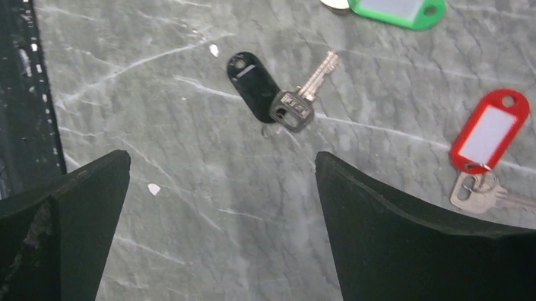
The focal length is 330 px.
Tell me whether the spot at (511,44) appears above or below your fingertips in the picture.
Above.

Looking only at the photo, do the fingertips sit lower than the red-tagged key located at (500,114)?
Yes.

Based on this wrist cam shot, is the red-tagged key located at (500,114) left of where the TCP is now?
No.

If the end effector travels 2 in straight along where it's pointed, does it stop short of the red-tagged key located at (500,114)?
No.

